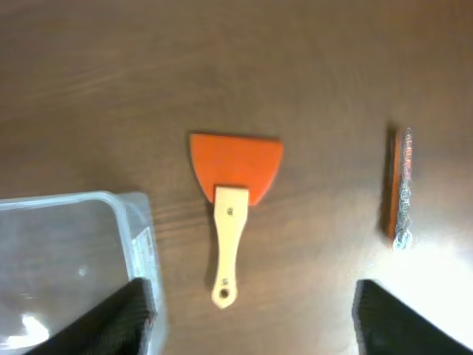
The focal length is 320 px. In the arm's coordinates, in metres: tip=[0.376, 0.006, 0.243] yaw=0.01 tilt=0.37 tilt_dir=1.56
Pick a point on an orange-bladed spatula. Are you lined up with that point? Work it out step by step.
Orange-bladed spatula: pixel (236, 161)
Where the gripper would land: (249, 197)
Error right in the picture ~ -0.015 m
Error up in the picture ~ 0.038 m
Picture right, in the arm's axes = (cos(yaw), sin(yaw)) = (cos(0.01), sin(0.01)) = (1.000, 0.010)
Picture up, in the arm's axes = (-sin(yaw), cos(yaw)) = (-0.010, 1.000)
Move = error right * picture right + error up * picture up = -0.015 * (1.000, 0.010) + 0.038 * (-0.010, 1.000) = (-0.015, 0.038) m
New position = tip + move = (0.376, 0.006) + (-0.015, 0.038) = (0.361, 0.044) m
Distance to move = sqrt((-0.015)**2 + 0.038**2) = 0.041 m
Lined up (within 0.02 m)? 0.041 >= 0.02, so no
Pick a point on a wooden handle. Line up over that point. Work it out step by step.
Wooden handle: pixel (231, 197)
Where the gripper would land: (249, 197)
Error right in the picture ~ -0.019 m
Error up in the picture ~ -0.001 m
Picture right, in the arm's axes = (cos(yaw), sin(yaw)) = (cos(0.01), sin(0.01)) = (1.000, 0.010)
Picture up, in the arm's axes = (-sin(yaw), cos(yaw)) = (-0.010, 1.000)
Move = error right * picture right + error up * picture up = -0.019 * (1.000, 0.010) + (-0.001) * (-0.010, 1.000) = (-0.019, -0.001) m
New position = tip + move = (0.376, 0.006) + (-0.019, -0.001) = (0.357, 0.005) m
Distance to move = sqrt((-0.019)**2 + (-0.001)**2) = 0.019 m
Lined up to begin with (within 0.02 m)? 0.019 < 0.02, so yes
